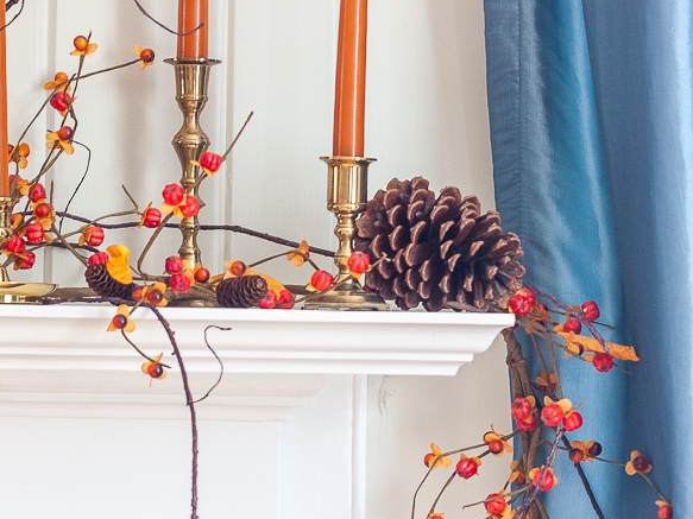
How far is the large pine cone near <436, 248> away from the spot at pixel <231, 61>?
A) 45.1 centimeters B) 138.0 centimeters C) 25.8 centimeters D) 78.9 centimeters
C)
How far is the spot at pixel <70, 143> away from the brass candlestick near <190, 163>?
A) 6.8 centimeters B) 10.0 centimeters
B)
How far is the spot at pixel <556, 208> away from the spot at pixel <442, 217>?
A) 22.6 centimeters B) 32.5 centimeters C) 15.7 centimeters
C)
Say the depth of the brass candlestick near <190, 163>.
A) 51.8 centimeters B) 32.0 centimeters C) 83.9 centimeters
C)
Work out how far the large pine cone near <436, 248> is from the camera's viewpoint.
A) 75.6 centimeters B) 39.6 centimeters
A)
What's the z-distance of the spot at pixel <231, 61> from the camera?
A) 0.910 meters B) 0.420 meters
A)
